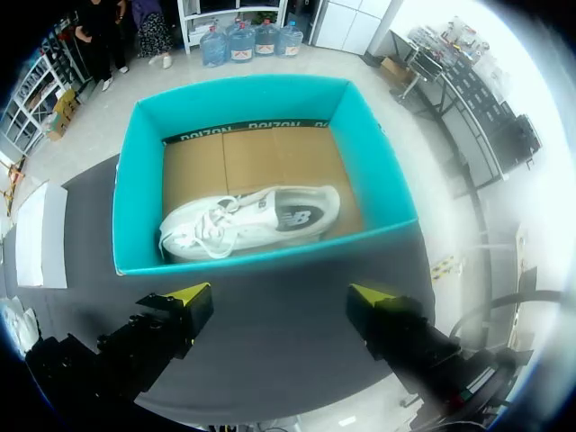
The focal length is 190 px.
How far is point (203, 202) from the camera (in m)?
0.281
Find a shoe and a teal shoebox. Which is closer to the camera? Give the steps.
Shoe: pixel (212, 227), depth ≈ 25.2 cm
Teal shoebox: pixel (220, 105), depth ≈ 29.7 cm
Depths: 25.2 < 29.7
Answer: shoe
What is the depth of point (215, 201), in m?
0.278
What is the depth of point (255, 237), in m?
0.243
